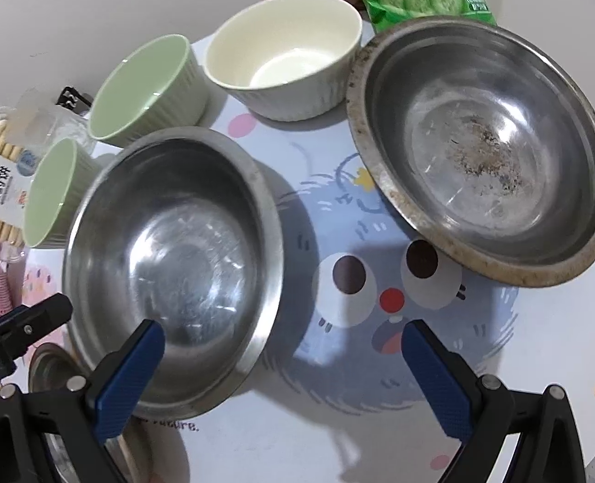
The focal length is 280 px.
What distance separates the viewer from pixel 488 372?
0.434 ft

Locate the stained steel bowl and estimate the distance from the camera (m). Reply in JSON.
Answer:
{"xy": [486, 146], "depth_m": 0.161}

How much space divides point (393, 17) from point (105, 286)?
1.006ft

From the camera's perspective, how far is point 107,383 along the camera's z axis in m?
0.06

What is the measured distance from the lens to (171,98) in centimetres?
17.5

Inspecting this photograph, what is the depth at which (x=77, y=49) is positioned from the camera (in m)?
0.55

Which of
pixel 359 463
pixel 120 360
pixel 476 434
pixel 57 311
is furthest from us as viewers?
pixel 359 463

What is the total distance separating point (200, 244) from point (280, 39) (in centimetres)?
18.6

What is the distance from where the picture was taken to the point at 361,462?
0.14m

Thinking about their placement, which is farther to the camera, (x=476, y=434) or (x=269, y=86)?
(x=269, y=86)

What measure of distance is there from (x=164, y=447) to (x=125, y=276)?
15.1cm

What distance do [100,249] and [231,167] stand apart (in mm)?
138

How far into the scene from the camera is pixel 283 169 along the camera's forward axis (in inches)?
7.69

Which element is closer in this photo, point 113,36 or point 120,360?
point 120,360

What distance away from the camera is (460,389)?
6.3 cm

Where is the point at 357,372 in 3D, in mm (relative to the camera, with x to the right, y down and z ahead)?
(36, 78, 154)

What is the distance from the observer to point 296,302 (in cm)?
17.3

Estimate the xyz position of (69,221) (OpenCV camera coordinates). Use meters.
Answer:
(-0.199, -0.018, 0.188)
